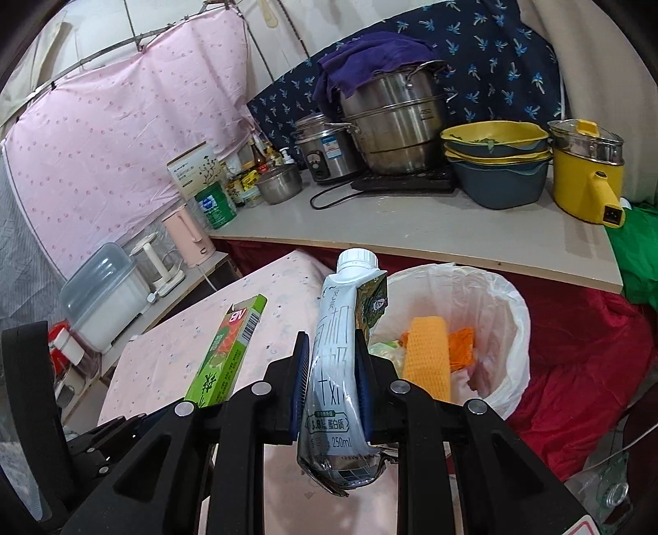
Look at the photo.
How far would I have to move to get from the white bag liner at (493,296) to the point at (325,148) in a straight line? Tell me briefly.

About 68.9 cm.

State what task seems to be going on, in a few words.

Putting an empty pouch in the trash

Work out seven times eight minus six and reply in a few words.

It is fifty

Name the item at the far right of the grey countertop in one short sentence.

It is a yellow electric cooking pot with a glass lid.

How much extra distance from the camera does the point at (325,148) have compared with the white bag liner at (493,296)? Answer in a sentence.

That's about 47.4 cm.

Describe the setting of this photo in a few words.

A cluttered home kitchen area

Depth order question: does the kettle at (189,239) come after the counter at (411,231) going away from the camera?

Yes.

